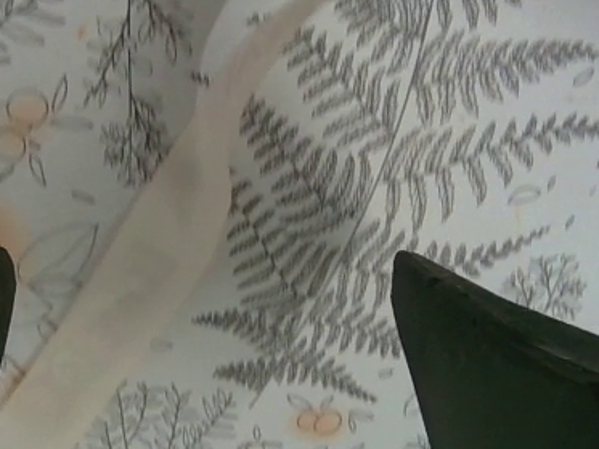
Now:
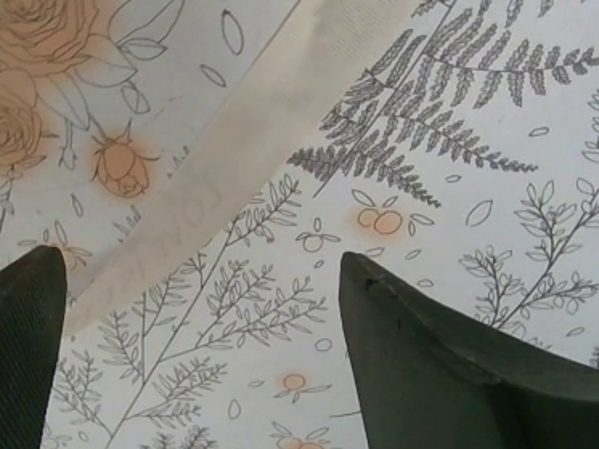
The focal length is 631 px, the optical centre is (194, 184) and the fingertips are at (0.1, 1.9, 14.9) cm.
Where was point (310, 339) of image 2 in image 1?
out of view
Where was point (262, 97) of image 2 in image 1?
[185, 318]
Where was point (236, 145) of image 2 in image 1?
[164, 366]
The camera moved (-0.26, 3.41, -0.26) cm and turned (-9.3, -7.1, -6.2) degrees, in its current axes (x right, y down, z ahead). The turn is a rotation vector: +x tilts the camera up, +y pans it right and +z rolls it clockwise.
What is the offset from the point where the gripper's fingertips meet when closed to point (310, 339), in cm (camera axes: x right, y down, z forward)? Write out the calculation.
Match in image 1: out of view, so can't triangulate
Depth ≈ 22.5 cm
Right of the camera = (x - centre x) * depth / focal length = (310 - 194) * 22.5 / 631 = 4.1 cm
Down from the camera = (y - centre y) * depth / focal length = (339 - 184) * 22.5 / 631 = 5.5 cm
From the fingertips = (right, down, depth) - fingertips = (4.1, 5.5, 22.5) - (0.1, 1.9, 14.9) = (4.0, 3.6, 7.6) cm
If I closed now, would that point be between the fingertips? no
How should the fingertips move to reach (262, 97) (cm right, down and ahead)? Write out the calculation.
Match in image 1: (185, 318)
Lens distortion: small
Corrected for the turn = (185, 318) rotated by (9.3, 7.1, 6.2) degrees = (254, 217)
Shift in y = 217 - 97 = 120 px
Pixels from centre = 217 - 184 = 33 px
Depth = (focal length * move down - pixels from centre * move ahead) / shift = (631 * 3.41 - 33 * (-0.26)) / 120 = (2151.71 - (-8.58)) / 120 = 2160.29 / 120 = 18.0 cm
Right of the camera = (x - centre x) * depth / focal length = (262 - 194) * 18.0 / 631 = 1.9 cm
Down from the camera = (y - centre y) * depth / focal length = (97 - 184) * 18.0 / 631 = -2.5 cm
From the fingertips = (right, down, depth) - fingertips = (1.9, -2.5, 18.0) - (0.1, 1.9, 14.9) = (1.8, -4.4, 3.1) cm
If I closed now, would that point be between the fingertips? no
